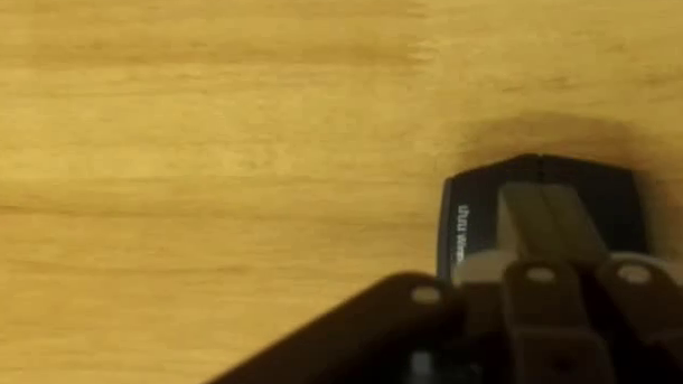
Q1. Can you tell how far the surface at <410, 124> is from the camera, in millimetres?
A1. Around 240 millimetres.

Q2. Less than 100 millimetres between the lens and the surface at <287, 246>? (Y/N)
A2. N

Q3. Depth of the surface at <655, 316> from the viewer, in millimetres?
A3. The depth is 115 millimetres.

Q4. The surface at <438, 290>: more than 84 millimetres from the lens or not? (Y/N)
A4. Y

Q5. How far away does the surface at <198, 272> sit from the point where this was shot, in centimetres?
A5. Roughly 27.2 centimetres.

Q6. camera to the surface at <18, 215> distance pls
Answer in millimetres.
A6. Looks like 279 millimetres.

